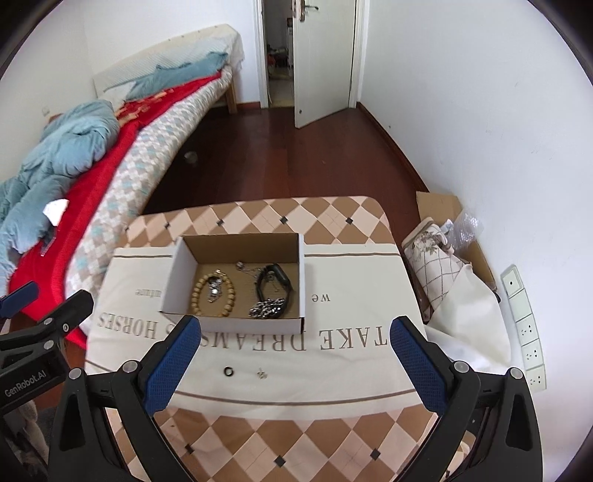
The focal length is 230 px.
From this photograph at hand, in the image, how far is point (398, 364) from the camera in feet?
0.869

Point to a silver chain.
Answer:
(268, 309)

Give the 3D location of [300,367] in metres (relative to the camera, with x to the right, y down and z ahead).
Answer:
(0.007, 0.150, 0.271)

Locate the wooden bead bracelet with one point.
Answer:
(213,299)

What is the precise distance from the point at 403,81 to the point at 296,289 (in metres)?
1.479

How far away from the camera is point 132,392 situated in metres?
0.050

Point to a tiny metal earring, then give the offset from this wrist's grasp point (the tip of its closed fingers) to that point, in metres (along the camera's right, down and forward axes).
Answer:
[262,373], offset (-0.043, 0.121, 0.136)

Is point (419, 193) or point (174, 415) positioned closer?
point (174, 415)

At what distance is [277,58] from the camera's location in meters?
3.217

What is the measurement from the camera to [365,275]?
34.8cm

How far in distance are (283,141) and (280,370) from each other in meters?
1.511

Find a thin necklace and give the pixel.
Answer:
(240,266)

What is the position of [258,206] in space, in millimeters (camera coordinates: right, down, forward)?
(-71, -89, 437)

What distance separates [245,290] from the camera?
1.103ft

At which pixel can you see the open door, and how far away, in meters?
[321,56], 1.226 meters

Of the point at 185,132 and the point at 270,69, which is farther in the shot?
the point at 270,69

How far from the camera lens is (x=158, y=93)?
1.134 meters

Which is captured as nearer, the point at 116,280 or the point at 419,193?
the point at 116,280

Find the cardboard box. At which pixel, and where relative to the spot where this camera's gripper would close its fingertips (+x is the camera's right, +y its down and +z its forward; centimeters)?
(237,324), offset (-6.9, 5.1, 13.0)

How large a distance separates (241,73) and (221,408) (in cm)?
229.5

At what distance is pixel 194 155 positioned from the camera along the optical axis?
4.397 feet

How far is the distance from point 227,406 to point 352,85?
239.6cm

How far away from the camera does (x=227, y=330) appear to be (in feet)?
0.944
